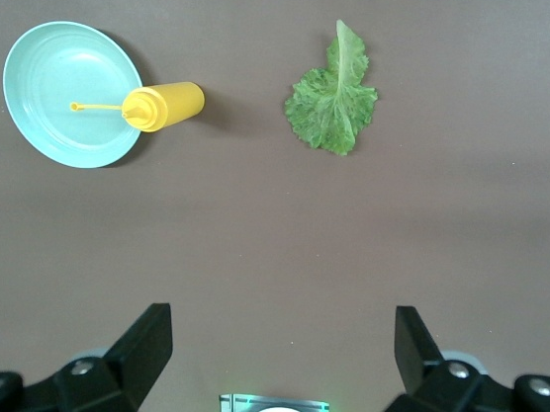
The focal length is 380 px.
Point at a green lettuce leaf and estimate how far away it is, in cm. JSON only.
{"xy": [330, 108], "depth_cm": 52.1}
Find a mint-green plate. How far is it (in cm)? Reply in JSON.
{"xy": [62, 63], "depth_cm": 52.8}
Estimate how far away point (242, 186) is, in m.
0.57
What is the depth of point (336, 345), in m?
0.64
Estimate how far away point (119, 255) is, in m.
0.61
